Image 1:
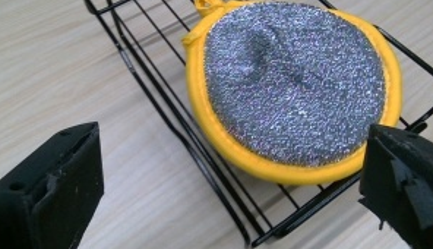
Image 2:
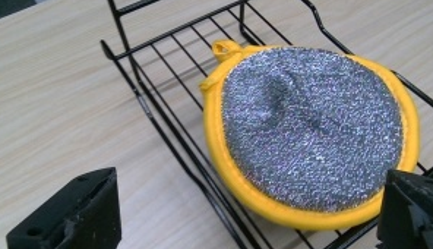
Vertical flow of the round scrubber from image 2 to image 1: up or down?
Up.
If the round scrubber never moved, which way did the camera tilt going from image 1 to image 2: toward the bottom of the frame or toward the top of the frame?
Toward the top of the frame.
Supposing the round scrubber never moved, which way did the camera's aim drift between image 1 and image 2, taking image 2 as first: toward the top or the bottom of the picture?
The bottom.
